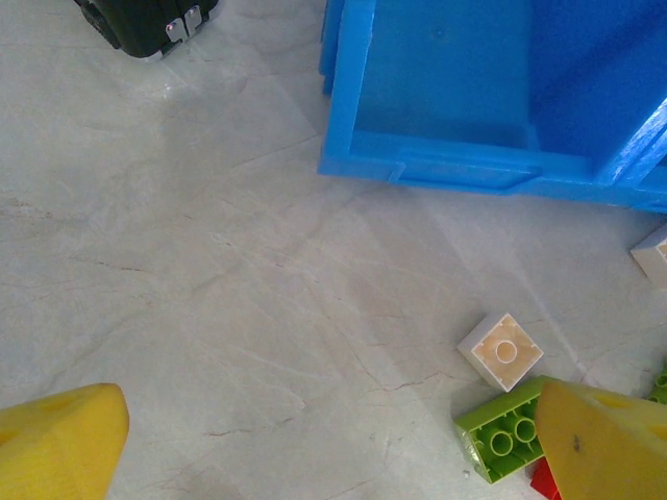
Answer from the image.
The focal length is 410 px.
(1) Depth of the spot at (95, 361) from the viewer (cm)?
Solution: The spot at (95, 361) sits about 22.2 cm away.
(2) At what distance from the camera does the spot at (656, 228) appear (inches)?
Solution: Roughly 10.8 in from the viewpoint.
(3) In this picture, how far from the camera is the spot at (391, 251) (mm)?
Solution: It's about 250 mm away.
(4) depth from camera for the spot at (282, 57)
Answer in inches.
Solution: The depth is 10.1 in.
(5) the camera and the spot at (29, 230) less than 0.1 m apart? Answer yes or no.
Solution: no
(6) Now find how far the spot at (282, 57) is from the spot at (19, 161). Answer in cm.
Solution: The distance is about 16.6 cm.
